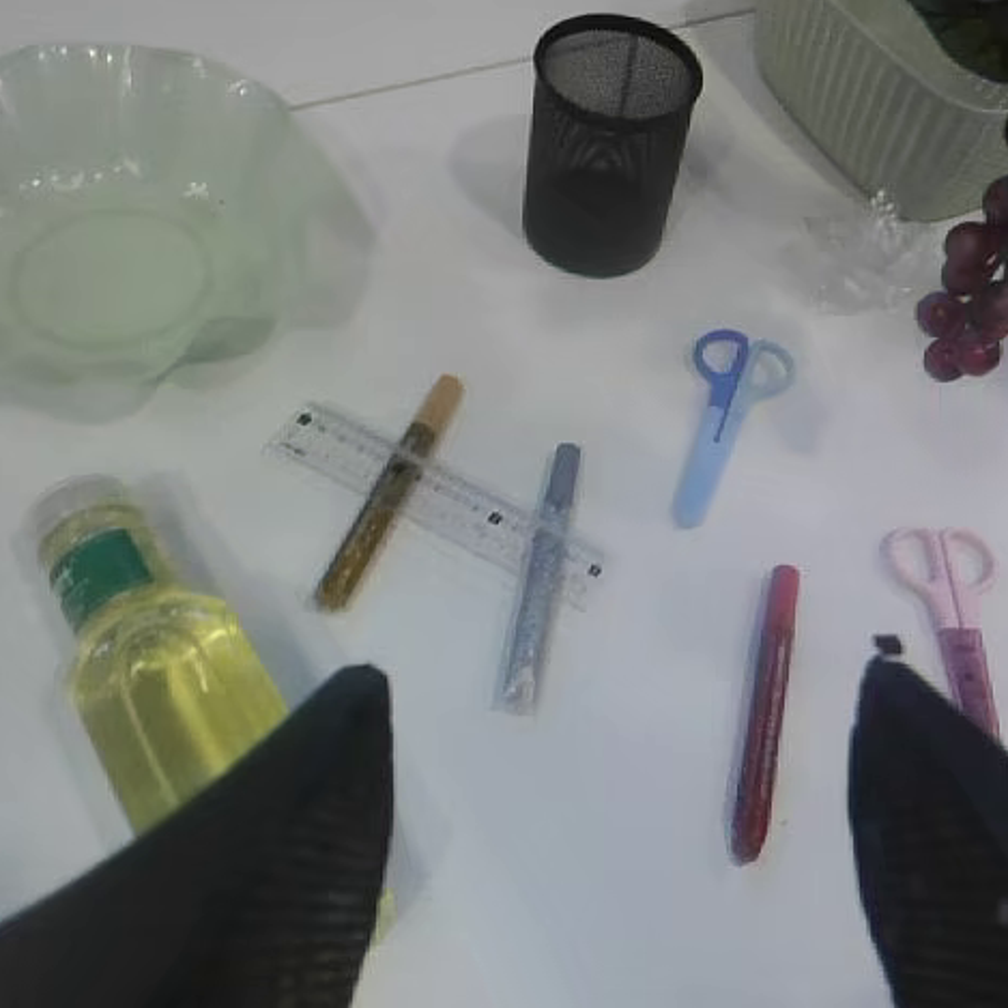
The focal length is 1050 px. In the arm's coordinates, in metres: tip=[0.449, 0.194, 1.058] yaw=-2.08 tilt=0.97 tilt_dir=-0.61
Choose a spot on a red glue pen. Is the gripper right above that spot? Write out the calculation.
Red glue pen: at (761, 710)
Where the gripper would land: below the picture
Error right in the picture ≈ 0.106 m
Error up in the picture ≈ 0.116 m
Picture right, in the arm's axes = (cos(yaw), sin(yaw)) = (cos(-2.08), sin(-2.08)) = (-0.487, -0.873)
Picture up, in the arm's axes = (-sin(yaw), cos(yaw)) = (0.873, -0.487)
Move = error right × picture right + error up × picture up = 0.106 × (-0.487, -0.873) + 0.116 × (0.873, -0.487) = (0.050, -0.149) m
New position = tip + move = (0.449, 0.194) + (0.050, -0.149) = (0.499, 0.045) m
Length of the move = √(0.050² + (-0.149)²) = 0.157 m
Lined up (within 0.02 m)? 0.157 ≥ 0.02, so no
